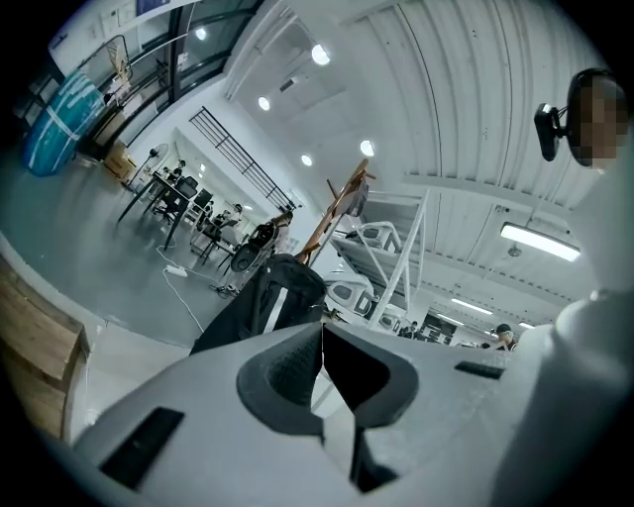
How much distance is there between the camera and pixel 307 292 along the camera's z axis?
0.501 meters

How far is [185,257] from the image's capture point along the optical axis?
1785 mm

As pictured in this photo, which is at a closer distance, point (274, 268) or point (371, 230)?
point (274, 268)

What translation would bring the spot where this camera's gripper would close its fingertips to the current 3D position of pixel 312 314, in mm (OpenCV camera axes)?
(-30, 152, 346)

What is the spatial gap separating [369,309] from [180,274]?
1915 mm

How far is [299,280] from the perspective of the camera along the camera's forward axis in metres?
0.508

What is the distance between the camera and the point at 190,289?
1227 millimetres

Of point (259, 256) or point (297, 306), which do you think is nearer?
point (297, 306)

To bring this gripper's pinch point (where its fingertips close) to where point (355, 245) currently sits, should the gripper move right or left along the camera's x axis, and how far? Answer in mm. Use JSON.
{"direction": "right", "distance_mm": 238}

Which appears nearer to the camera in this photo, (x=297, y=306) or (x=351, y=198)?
(x=297, y=306)

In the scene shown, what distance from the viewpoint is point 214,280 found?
6.155ft

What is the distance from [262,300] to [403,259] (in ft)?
2.338

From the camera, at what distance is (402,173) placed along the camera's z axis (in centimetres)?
178.4

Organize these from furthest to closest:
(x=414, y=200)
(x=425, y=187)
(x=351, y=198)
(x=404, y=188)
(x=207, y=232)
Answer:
(x=207, y=232), (x=404, y=188), (x=425, y=187), (x=414, y=200), (x=351, y=198)

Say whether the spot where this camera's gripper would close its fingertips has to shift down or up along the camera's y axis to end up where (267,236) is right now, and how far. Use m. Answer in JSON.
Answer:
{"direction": "up", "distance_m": 0.247}

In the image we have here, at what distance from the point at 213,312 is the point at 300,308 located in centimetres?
125.1

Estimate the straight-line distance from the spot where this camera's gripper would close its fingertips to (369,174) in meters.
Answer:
0.768

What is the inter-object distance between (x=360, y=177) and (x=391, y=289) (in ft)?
1.880

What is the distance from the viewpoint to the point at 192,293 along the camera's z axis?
1195mm

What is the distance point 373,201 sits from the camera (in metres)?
1.137

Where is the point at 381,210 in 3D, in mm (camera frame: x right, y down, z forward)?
(525, -336, 1182)

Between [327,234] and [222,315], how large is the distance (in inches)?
35.33

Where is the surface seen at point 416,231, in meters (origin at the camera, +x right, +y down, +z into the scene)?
(0.582, -0.114, 0.802)

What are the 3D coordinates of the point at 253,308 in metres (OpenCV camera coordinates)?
(-0.174, 0.153, 0.358)

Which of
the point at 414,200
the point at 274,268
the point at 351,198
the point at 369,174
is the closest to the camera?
the point at 274,268

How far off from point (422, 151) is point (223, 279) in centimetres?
329.7

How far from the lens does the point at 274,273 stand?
0.417m
